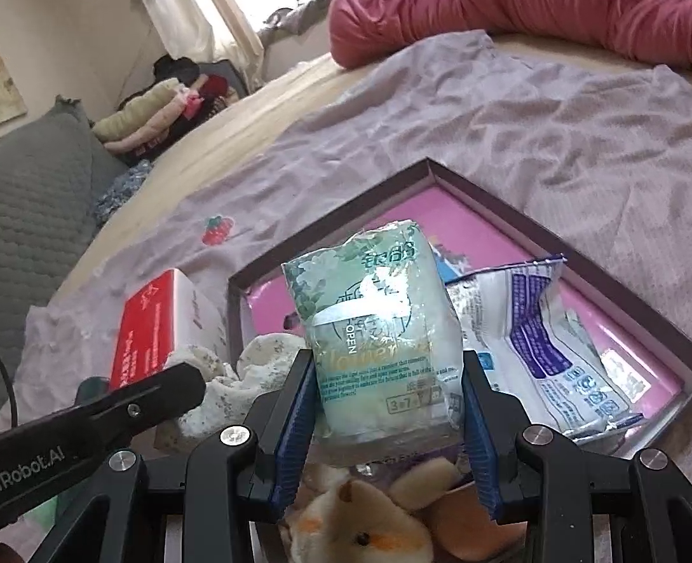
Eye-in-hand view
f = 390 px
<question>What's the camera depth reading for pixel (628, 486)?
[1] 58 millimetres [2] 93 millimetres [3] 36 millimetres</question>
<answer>1</answer>
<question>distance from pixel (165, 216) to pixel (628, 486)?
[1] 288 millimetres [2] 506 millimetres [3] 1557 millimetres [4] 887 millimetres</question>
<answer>4</answer>
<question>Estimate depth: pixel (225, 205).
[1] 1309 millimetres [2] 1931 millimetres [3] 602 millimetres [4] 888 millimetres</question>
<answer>3</answer>
